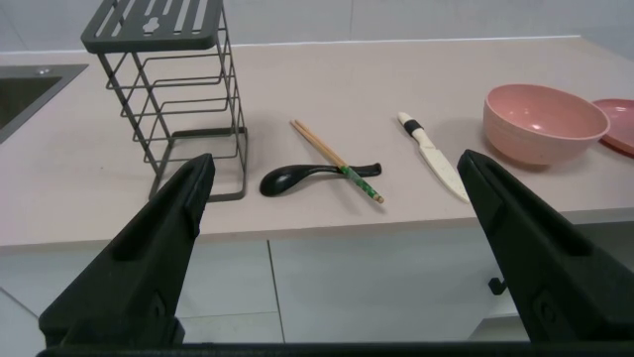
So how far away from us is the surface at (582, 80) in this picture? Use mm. 670 mm
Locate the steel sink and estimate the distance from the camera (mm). (29, 85), 685 mm
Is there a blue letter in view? Nope
